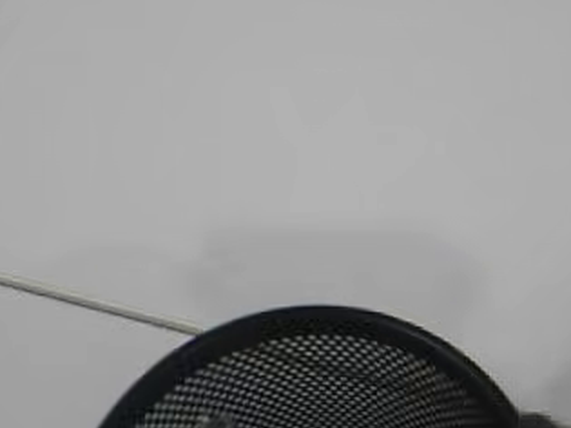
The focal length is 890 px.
The estimated depth of the point at [278, 376] from the camera is 0.187m.
The estimated depth of the point at [503, 124] from the camera is 0.335m.
The estimated depth of the point at [475, 379] from the camera is 0.168m.
